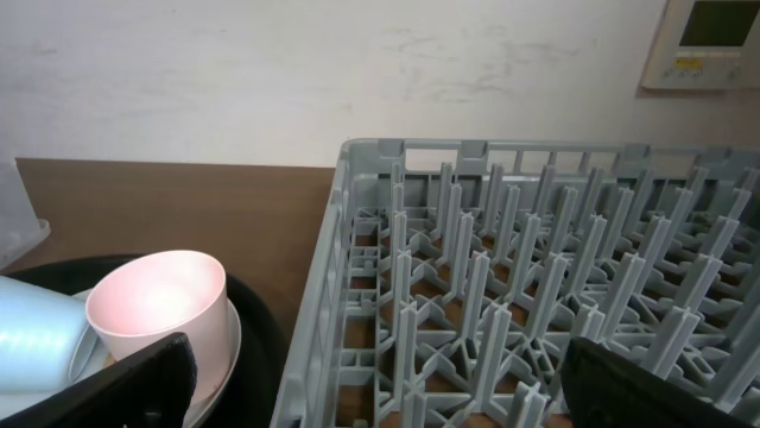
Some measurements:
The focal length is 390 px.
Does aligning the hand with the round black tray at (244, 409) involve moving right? No.
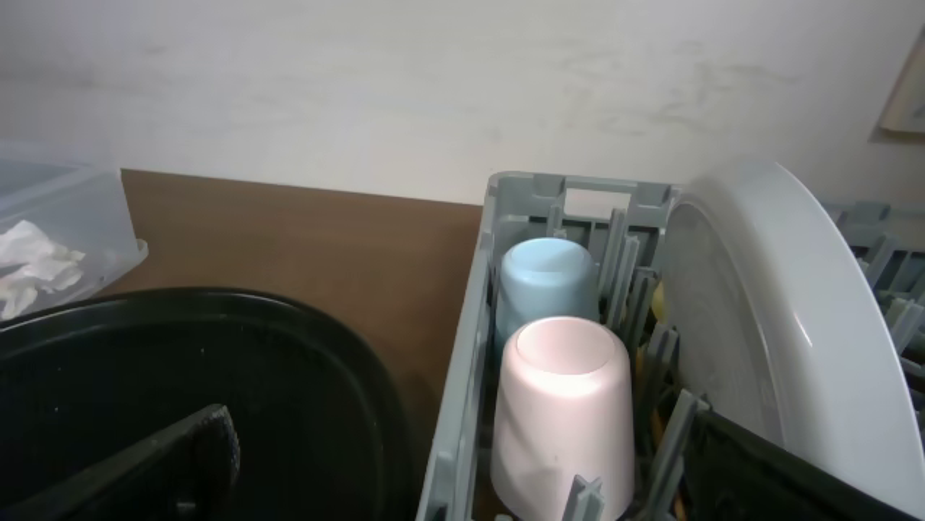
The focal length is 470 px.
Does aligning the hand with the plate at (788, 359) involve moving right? Yes.
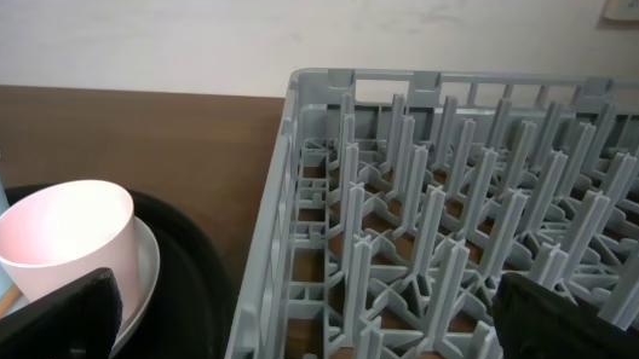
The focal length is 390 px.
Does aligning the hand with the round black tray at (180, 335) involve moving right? No.
